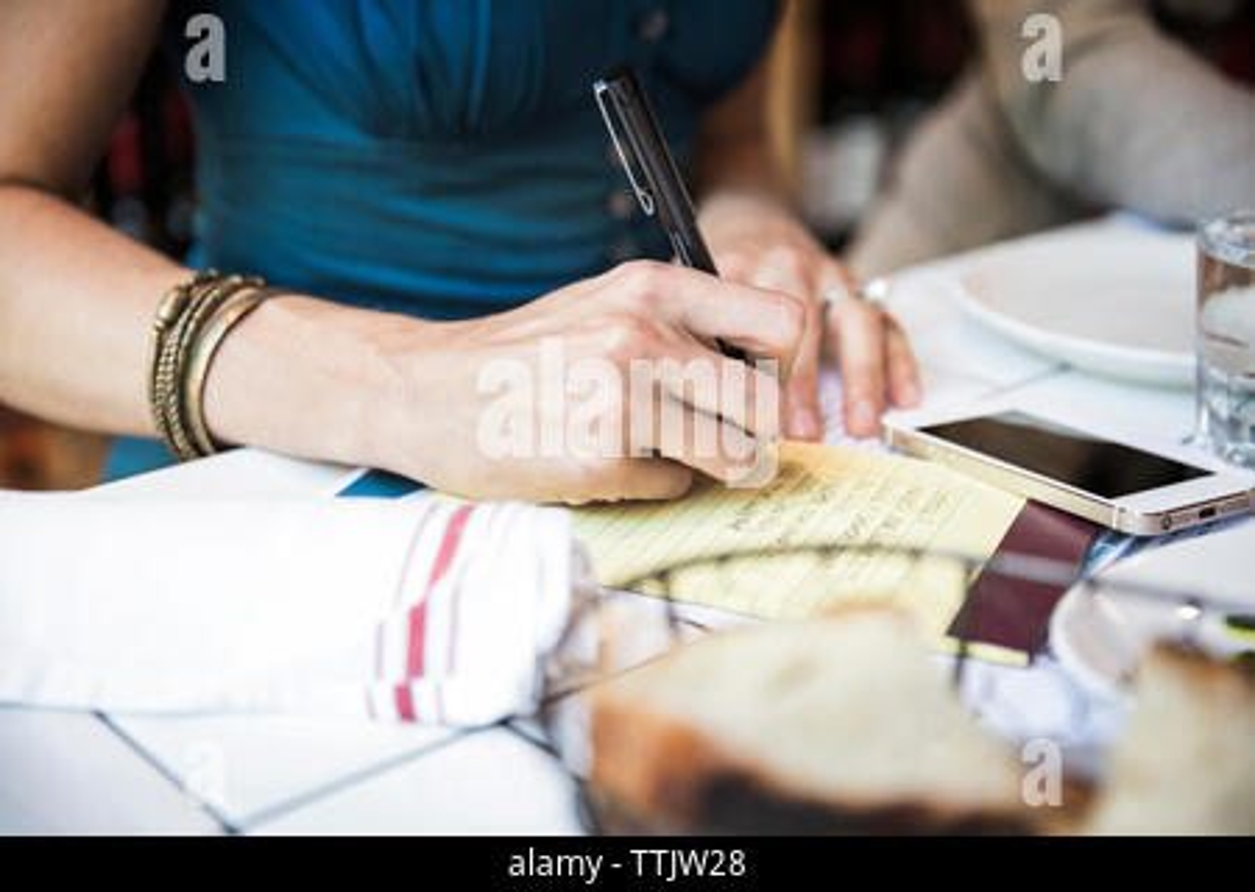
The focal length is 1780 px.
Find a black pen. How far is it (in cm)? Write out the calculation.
Location: (653, 171)
Endpoints: (609, 73), (740, 358)
Span in pixels = √((740 − 609)² + (358 − 73)²) = 314 px
Physical span ≈ 10.0 cm
Depth = focal length × physical span ÷ span in pixels = 1780 × 10.0 ÷ 314 = 56.7 cm
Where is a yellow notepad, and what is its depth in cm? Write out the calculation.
Location: (804, 528)
Endpoints: (587, 544), (1010, 522)
Span in pixels = √((1010 − 587)² + (544 − 522)²) = 424 px
Physical span ≈ 13.1 cm
Depth = focal length × physical span ÷ span in pixels = 1780 × 13.1 ÷ 424 = 55.0 cm
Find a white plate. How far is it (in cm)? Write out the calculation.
Location: (1091, 299)
Endpoints: (957, 274), (1192, 319)
Span in pixels = √((1192 − 957)² + (319 − 274)²) = 239 px
Physical span ≈ 10.0 cm
Depth = focal length × physical span ÷ span in pixels = 1780 × 10.0 ÷ 239 = 74.5 cm
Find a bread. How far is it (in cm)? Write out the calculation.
Location: (799, 740)
Endpoints: (592, 723), (1010, 751)
Span in pixels = √((1010 − 592)² + (751 − 723)²) = 419 px
Physical span ≈ 10.5 cm
Depth = focal length × physical span ÷ span in pixels = 1780 × 10.5 ÷ 419 = 44.6 cm
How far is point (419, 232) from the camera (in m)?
0.826
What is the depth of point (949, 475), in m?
0.588
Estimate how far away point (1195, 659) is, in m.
0.471
